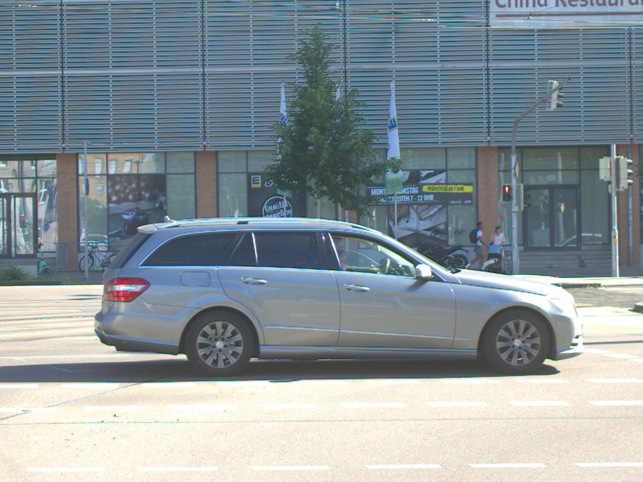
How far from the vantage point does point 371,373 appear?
53.3ft

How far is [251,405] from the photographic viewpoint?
13.5 m

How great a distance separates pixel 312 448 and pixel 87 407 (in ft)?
9.43

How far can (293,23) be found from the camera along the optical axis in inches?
2465

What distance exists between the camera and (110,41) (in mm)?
62726

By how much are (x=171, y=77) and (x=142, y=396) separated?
49.2 meters

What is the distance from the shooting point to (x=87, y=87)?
205 feet

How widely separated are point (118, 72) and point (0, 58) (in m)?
4.58

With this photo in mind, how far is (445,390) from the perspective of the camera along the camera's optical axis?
14.7 metres

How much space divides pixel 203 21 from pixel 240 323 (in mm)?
48053

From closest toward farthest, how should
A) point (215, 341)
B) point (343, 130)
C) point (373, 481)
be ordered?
1. point (373, 481)
2. point (215, 341)
3. point (343, 130)

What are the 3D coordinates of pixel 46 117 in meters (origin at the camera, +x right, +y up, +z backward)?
(-10.45, 4.67, -62.61)

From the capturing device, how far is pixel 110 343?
50.8 ft

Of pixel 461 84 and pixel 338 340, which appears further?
pixel 461 84

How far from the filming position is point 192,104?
62519 mm

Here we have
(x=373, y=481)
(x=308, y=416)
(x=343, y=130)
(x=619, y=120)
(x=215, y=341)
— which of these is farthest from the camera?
(x=619, y=120)

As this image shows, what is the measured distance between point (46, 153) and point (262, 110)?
9.29 metres

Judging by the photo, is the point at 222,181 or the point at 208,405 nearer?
the point at 208,405

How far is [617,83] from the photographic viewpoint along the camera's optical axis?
204 feet

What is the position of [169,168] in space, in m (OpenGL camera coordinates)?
(-5.84, 2.76, -63.29)

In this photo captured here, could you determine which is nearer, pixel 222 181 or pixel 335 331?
pixel 335 331

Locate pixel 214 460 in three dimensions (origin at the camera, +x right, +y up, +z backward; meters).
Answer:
(-0.69, -1.41, -10.69)

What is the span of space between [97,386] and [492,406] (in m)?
3.70
